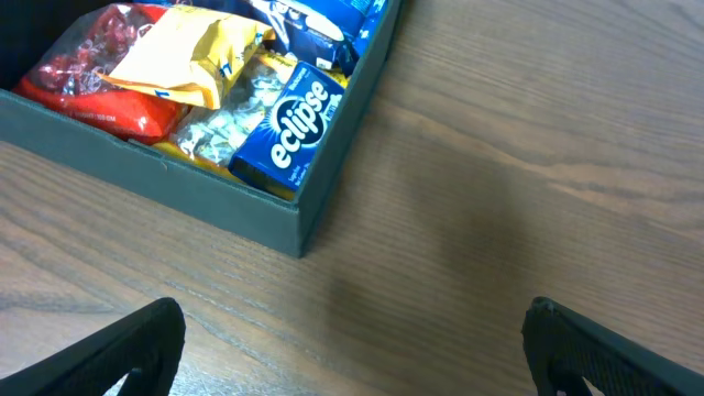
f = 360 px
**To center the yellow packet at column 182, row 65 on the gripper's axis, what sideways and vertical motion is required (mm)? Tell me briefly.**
Move 81 mm left and 58 mm up.

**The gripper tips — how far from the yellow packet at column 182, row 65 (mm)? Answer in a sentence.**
The gap between the jaw tips and the yellow packet at column 182, row 65 is about 147 mm.

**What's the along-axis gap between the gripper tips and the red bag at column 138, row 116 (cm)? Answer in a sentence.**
The approach depth from the fingertips to the red bag at column 138, row 116 is about 11.3 cm.

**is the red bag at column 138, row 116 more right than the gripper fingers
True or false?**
false

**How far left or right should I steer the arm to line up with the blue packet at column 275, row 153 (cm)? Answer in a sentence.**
The lateral shift required before the jaws line up with the blue packet at column 275, row 153 is 3.6 cm left.

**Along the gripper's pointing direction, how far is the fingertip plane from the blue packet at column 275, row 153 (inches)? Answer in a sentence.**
The approach-axis offset between the TCP and the blue packet at column 275, row 153 is 3.7 in.

